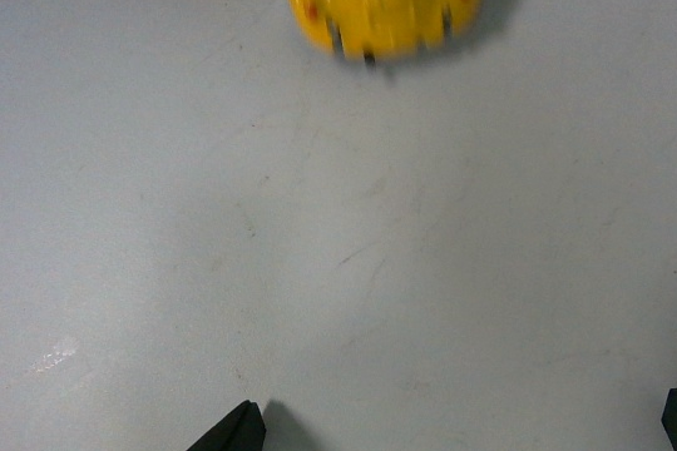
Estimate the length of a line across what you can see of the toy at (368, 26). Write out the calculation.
Actual size ≈ 4.1 cm
Endpoints: (299, 26), (469, 26)
Size in the image = 469 − 299 = 170 px
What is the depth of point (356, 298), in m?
0.109
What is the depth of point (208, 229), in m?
0.110
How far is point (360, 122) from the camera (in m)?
0.115
